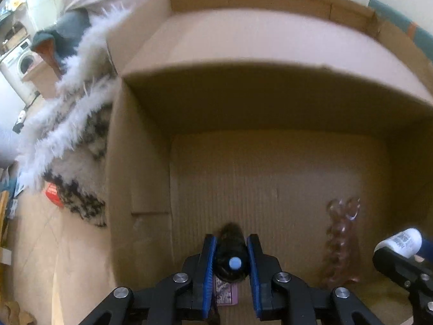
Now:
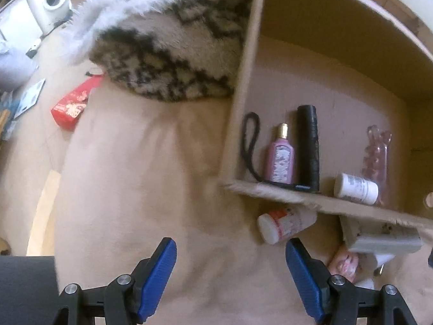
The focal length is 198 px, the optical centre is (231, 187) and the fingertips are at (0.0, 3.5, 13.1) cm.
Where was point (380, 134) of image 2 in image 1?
[345, 204]
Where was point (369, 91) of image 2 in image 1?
[325, 149]
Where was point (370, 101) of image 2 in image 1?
[329, 163]
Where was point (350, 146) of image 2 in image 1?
[305, 236]
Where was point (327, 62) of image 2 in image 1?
[264, 135]
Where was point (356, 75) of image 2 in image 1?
[305, 135]
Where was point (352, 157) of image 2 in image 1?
[309, 248]
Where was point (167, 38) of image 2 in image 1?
[86, 184]
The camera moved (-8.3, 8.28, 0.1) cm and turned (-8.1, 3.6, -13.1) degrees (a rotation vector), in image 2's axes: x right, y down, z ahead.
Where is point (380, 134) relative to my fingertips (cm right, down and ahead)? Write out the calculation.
Same point in image 1: (345, 204)
Lens distortion: too large to triangulate
Depth ≈ 19.3 cm
Right of the camera ≈ 19.0 cm
Down from the camera ≈ -6.7 cm
From the fingertips = (right, down, depth) - fingertips = (19.0, -6.7, 19.3) - (0.0, 3.5, 13.1) = (19.0, -10.2, 6.2) cm
Between the fingers? no
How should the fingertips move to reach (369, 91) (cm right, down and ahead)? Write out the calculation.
Same point in image 1: (325, 149)
Lens distortion: too large to triangulate
Depth ≈ 18.9 cm
Right of the camera ≈ 18.1 cm
Down from the camera ≈ -12.7 cm
From the fingertips = (right, down, depth) - fingertips = (18.1, -12.7, 18.9) - (0.0, 3.5, 13.1) = (18.1, -16.2, 5.8) cm
Between the fingers? no
